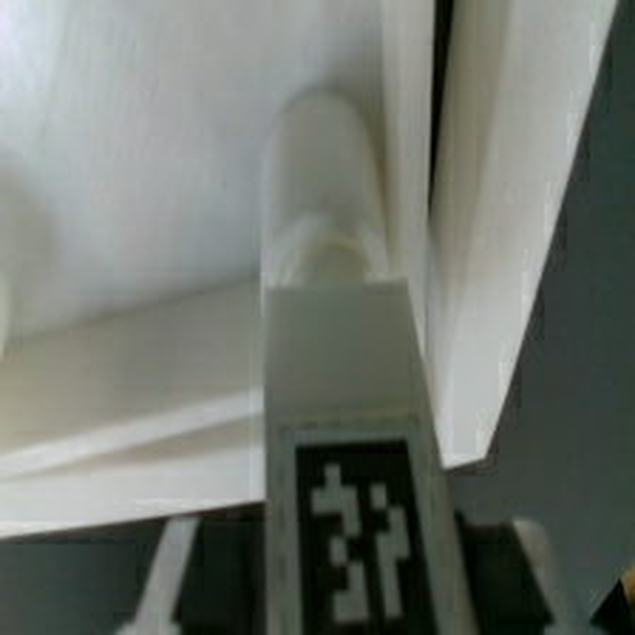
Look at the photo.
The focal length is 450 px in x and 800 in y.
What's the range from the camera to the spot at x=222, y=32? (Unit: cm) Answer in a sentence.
The depth of the spot at x=222, y=32 is 11 cm.

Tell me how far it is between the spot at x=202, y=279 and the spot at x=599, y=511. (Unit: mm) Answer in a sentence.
Measured point to point, the spot at x=202, y=279 and the spot at x=599, y=511 are 235 mm apart.

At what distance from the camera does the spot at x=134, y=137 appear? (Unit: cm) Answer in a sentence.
The spot at x=134, y=137 has a depth from the camera of 12 cm.

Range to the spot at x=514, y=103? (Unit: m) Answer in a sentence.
Along the camera's viewing axis, the spot at x=514, y=103 is 0.09 m out.

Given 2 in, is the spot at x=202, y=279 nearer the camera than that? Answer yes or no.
No.

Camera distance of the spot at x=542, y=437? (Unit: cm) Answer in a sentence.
The camera sees the spot at x=542, y=437 at a depth of 21 cm.

